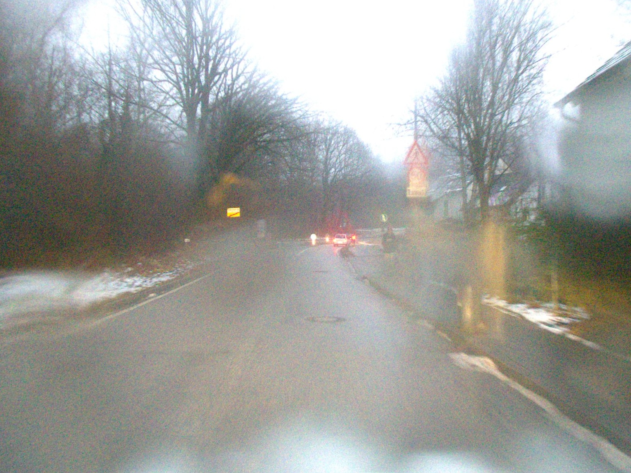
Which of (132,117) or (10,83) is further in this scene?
(132,117)

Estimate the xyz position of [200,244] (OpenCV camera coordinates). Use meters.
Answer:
(-6.98, 0.46, 40.04)

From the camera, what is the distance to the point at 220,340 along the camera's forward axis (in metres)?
9.63

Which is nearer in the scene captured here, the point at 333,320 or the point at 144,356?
the point at 144,356

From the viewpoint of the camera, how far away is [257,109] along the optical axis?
3575 centimetres

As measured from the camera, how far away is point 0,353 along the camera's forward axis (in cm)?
838

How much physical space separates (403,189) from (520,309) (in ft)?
29.0

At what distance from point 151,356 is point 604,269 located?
5765mm

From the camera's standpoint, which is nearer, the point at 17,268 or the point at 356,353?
the point at 356,353

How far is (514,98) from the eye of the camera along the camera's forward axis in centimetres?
2423

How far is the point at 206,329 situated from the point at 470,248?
9006 mm

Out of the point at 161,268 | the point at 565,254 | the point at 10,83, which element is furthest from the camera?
the point at 161,268

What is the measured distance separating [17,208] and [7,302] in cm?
397

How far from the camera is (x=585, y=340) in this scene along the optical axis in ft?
28.4

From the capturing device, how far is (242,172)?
4455 cm

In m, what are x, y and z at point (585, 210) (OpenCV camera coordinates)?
(3.34, -0.31, 8.10)

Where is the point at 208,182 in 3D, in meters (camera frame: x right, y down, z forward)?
(-7.18, -3.46, 44.34)

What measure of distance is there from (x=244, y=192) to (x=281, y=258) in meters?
4.96

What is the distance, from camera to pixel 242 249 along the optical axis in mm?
44837

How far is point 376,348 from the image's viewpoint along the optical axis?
913 cm

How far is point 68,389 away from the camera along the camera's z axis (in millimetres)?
6735

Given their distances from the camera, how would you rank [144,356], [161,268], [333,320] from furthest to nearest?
[161,268] > [333,320] > [144,356]

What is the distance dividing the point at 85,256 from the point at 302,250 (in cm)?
5844
